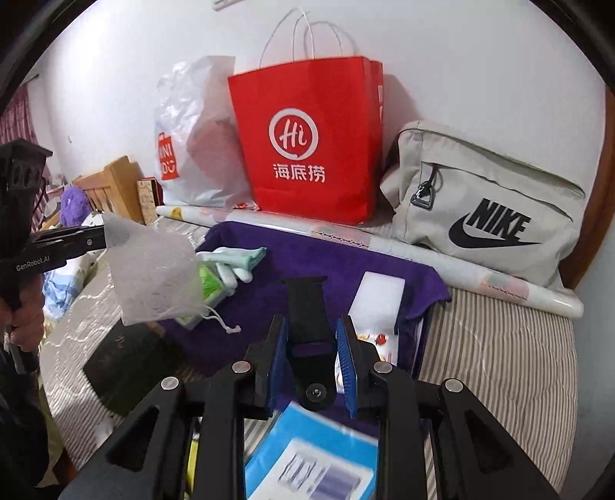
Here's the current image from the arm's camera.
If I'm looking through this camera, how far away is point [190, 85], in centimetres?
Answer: 30.0 cm
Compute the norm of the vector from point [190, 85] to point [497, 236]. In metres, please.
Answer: 0.551 m
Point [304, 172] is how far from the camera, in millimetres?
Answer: 361 mm
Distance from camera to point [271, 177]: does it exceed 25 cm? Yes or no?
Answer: yes
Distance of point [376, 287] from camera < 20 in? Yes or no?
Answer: yes
